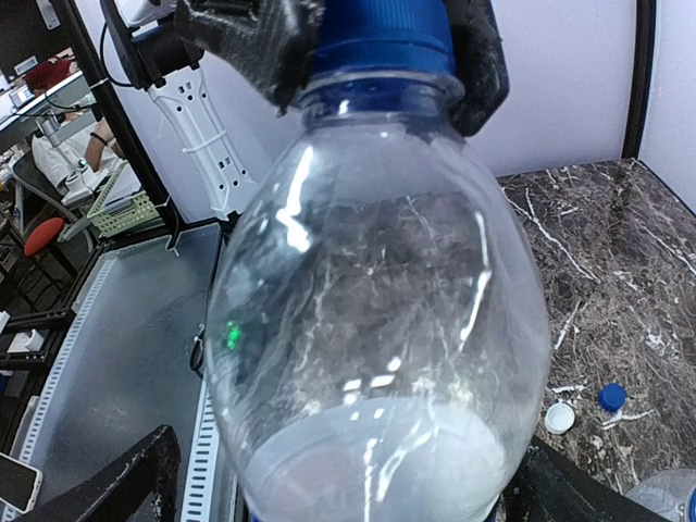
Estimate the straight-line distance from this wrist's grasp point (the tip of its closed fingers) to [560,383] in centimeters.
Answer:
36.5

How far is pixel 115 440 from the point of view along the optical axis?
418 mm

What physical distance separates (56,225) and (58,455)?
6.485ft

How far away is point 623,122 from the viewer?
1.935 feet

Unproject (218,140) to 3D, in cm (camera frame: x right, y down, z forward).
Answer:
(-14.2, -14.4, 41.3)

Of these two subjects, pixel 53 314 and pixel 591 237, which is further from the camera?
pixel 53 314

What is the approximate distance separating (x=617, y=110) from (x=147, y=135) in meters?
0.943

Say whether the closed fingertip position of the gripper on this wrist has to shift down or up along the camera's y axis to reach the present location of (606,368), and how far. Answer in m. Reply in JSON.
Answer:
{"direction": "down", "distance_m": 0.070}

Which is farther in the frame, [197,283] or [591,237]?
[197,283]

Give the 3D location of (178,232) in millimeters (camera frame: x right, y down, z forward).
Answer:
(-338, -64, 746)

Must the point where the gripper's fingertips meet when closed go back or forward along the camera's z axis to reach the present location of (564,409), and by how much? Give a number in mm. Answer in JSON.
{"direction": "forward", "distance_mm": 222}

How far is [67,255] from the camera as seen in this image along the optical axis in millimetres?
2097

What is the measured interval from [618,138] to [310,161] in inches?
34.00

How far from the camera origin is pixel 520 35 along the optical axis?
49.8 centimetres

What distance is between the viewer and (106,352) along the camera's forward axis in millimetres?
546

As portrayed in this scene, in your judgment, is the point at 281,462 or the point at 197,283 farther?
the point at 197,283

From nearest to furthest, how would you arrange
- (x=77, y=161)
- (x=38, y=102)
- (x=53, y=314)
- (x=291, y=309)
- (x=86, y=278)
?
(x=291, y=309) → (x=38, y=102) → (x=53, y=314) → (x=86, y=278) → (x=77, y=161)

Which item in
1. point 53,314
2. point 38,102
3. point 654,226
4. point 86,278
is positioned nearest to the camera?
point 654,226

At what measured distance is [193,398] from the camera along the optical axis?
0.449 meters

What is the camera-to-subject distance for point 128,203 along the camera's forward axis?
0.772 metres

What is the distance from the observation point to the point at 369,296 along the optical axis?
45mm

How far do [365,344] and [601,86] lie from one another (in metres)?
0.797

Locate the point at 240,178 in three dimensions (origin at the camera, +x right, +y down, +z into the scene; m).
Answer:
(-0.119, -0.102, 0.440)

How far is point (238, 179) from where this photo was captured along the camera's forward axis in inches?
17.30

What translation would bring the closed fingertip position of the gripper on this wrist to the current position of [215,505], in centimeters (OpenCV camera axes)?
(-13.4, 21.5, 24.3)

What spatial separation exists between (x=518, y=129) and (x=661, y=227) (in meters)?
0.316

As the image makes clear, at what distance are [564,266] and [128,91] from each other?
77.6 cm
